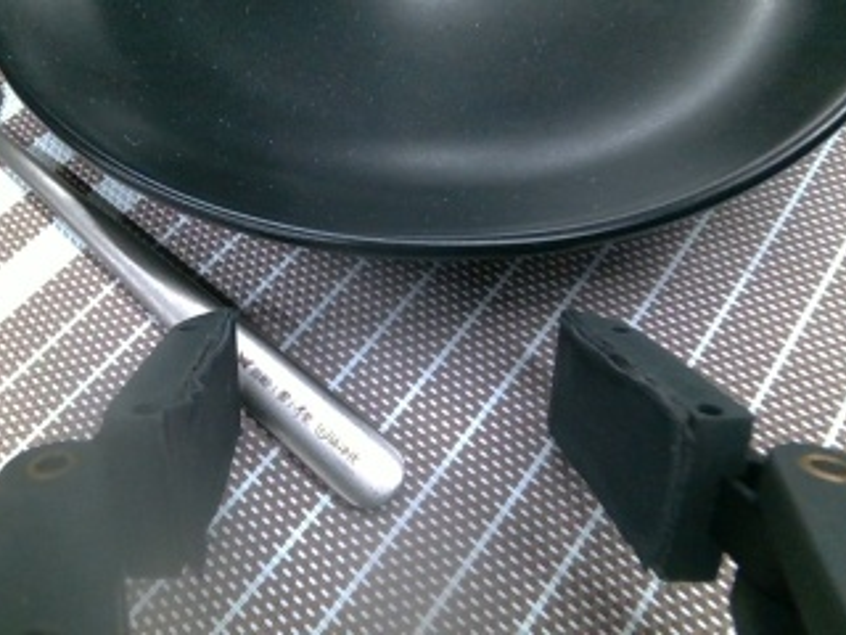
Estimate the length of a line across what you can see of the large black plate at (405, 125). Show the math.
Real span ≈ 13.8 cm
Edge pixels: (51, 127), (831, 127)
Span in the image = 831 − 51 = 780 px
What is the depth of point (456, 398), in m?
0.110
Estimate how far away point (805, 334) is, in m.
0.112
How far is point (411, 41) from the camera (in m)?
0.136
